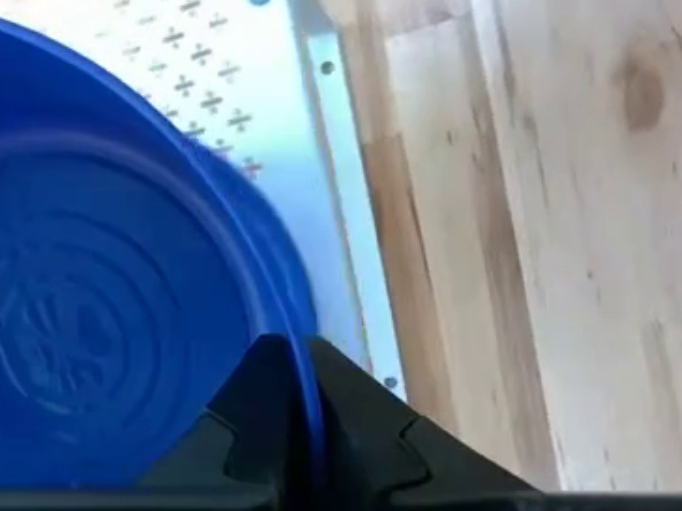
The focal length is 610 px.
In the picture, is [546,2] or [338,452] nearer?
[338,452]

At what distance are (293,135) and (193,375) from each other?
0.320 ft

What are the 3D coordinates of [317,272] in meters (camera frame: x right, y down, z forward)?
(-0.009, 0.006, 0.210)

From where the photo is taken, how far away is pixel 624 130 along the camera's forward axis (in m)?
0.325

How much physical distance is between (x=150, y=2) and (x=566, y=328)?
0.848ft

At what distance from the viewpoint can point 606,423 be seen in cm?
34.0

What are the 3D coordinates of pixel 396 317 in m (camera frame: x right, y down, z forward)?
(0.029, 0.035, 0.349)

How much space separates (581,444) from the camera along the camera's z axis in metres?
0.342

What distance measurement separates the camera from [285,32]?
0.203 m

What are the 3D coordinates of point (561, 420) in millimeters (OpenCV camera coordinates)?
(115, 88, 342)

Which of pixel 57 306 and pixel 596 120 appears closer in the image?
pixel 57 306

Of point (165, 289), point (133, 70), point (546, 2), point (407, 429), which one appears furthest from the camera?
point (546, 2)

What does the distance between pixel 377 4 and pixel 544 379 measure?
0.720 feet

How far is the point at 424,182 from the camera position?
340mm

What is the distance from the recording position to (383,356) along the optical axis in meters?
0.350

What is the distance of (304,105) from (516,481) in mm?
161

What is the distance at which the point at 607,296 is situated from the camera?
0.333 m

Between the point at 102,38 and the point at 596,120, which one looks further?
the point at 596,120

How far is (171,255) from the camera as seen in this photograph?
0.136 metres

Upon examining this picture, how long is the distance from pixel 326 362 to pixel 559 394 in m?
0.279

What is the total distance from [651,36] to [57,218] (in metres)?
0.300

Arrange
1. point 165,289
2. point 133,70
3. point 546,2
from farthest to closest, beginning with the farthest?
point 546,2 → point 133,70 → point 165,289

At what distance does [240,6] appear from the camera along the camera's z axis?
205 mm
